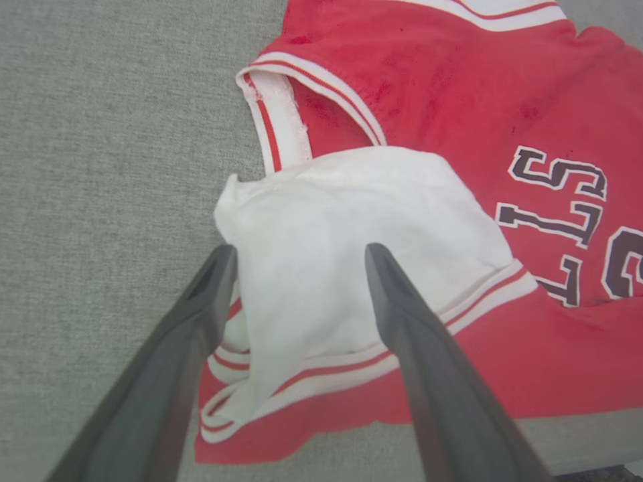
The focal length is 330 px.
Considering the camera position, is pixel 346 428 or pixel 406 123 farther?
pixel 406 123

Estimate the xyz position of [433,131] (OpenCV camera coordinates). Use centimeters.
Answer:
(5.9, -5.8, 17.2)

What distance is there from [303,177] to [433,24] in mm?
122

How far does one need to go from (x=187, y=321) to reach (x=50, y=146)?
12.1cm

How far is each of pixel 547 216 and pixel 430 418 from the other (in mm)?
169

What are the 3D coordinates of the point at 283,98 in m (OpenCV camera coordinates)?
(-0.019, -0.071, 0.161)

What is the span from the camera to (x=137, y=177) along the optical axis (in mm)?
141

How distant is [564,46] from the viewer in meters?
0.198

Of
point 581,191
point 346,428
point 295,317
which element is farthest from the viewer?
point 581,191

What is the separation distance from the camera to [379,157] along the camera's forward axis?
14.9 centimetres

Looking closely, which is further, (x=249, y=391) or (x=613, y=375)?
(x=613, y=375)

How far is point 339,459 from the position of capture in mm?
145

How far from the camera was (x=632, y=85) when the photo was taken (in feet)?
0.729

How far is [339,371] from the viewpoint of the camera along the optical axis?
0.140m

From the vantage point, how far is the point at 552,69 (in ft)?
0.629

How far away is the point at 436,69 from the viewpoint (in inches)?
6.83

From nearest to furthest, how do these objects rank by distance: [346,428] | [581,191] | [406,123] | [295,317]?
[295,317] < [346,428] < [406,123] < [581,191]

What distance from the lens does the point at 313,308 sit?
4.88 inches

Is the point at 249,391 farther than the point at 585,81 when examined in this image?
No

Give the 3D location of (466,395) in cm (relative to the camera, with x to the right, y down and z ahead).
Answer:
(2.7, 2.9, 6.2)

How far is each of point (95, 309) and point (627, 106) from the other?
0.338 metres

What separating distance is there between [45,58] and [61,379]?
0.143m

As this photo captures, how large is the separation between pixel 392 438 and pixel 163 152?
0.546 feet
